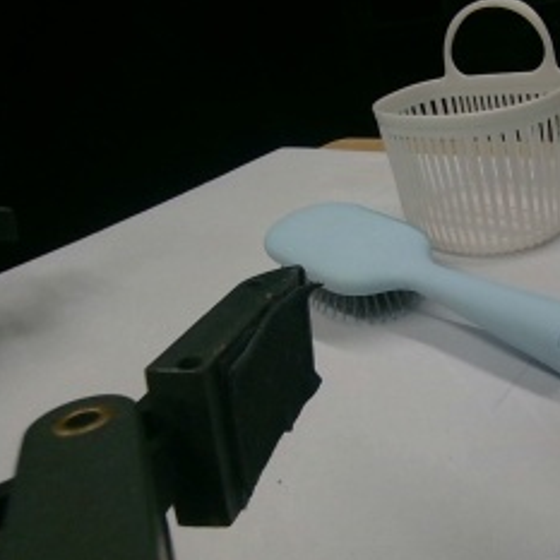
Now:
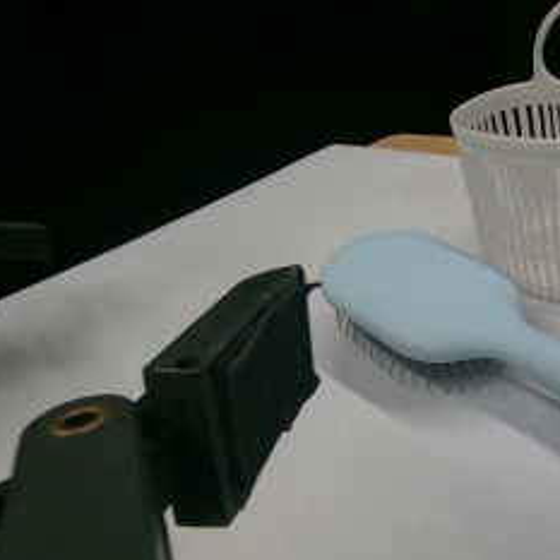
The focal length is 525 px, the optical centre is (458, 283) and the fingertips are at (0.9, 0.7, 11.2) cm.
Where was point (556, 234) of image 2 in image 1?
[460, 197]
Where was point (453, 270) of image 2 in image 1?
[375, 226]
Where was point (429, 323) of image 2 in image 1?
[354, 265]
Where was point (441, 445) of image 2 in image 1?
[363, 359]
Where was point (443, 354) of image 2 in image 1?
[365, 288]
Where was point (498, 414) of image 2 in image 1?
[410, 335]
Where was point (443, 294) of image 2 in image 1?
[366, 243]
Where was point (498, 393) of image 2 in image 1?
[412, 322]
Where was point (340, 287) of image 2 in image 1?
[282, 245]
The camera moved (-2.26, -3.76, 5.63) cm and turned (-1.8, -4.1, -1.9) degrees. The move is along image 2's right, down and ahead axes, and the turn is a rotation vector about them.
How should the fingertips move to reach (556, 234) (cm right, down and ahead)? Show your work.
Match in image 1: (460, 197)
Lens distortion: small
With the camera's turn undone = (460, 197) rotated by (1.8, 4.1, 1.9) degrees = (501, 180)
Disparity in x = 501 - 556 = -55 px
Pixels from centre = 501 - 458 = 43 px
Depth = (focal length · move right - pixels from centre · move ahead) / disparity = (525 · (-2.26) - 43 · 5.63) / (-55) = (-1186.5 - 242.09) / (-55) = -1428.59 / (-55) = 26.0 cm
Right of the camera = (x - centre x) · depth / focal length = (556 - 458) · 26.0 / 525 = 4.9 cm
Down from the camera = (y - centre y) · depth / focal length = (234 - 283) · 26.0 / 525 = -2.4 cm
From the fingertips = (right, down, depth) - fingertips = (4.9, -2.4, 26.0) - (0.9, 0.7, 11.2) = (4.0, -3.1, 14.8) cm
Would the fingertips close on that exact spot? no
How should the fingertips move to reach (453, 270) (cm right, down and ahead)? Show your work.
Match in image 1: (375, 226)
Lens distortion: small
With the camera's turn undone = (375, 226) rotated by (1.8, 4.1, 1.9) degrees = (415, 208)
Disparity in y = 208 - 270 = -62 px
Pixels from centre = 208 - 283 = -75 px
Depth = (focal length · move down - pixels from centre · move ahead) / disparity = (525 · (-3.76) - (-75) · 5.63) / (-62) = (-1974 - (-422.25)) / (-62) = -1551.75 / (-62) = 25.0 cm
Right of the camera = (x - centre x) · depth / focal length = (453 - 458) · 25.0 / 525 = -0.2 cm
Down from the camera = (y - centre y) · depth / focal length = (270 - 283) · 25.0 / 525 = -0.6 cm
From the fingertips = (right, down, depth) - fingertips = (-0.2, -0.6, 25.0) - (0.9, 0.7, 11.2) = (-1.1, -1.3, 13.8) cm
Would the fingertips close on that exact spot? no
